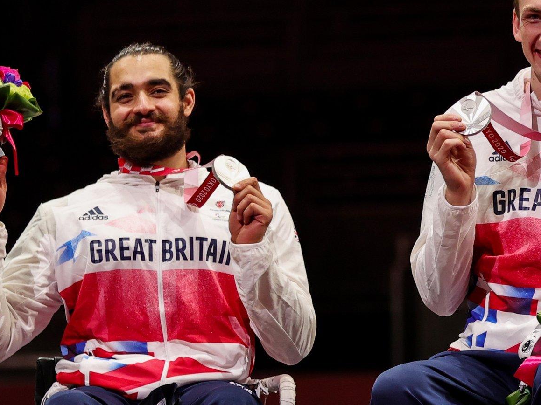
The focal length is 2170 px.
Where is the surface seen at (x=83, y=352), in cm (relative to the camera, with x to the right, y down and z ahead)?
(-55, 44, 639)

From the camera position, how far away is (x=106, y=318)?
6382mm

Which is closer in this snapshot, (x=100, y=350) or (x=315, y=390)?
(x=100, y=350)

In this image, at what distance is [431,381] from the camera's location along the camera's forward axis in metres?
5.37

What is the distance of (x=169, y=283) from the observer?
21.0ft

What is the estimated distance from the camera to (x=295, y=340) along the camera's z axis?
248 inches

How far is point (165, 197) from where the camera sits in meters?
6.68

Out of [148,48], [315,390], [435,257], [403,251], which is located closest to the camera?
[435,257]

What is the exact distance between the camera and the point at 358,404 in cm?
1004

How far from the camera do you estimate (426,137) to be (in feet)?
55.4

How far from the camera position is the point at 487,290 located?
19.5 ft

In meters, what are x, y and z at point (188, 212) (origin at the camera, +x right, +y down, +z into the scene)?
(-0.25, 0.03, 6.61)

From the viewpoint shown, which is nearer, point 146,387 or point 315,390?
point 146,387

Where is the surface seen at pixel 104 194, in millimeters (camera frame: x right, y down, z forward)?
(-517, -26, 6760)

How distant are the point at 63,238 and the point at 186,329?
1.72ft

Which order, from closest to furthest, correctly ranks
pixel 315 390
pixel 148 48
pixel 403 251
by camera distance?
pixel 148 48 → pixel 315 390 → pixel 403 251

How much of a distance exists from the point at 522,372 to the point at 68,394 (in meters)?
1.23

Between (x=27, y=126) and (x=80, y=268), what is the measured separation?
11057 mm

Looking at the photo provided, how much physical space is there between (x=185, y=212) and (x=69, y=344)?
0.54m

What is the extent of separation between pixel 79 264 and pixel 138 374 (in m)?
0.50

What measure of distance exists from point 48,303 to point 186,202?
1.72ft

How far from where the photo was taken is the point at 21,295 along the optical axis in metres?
6.58
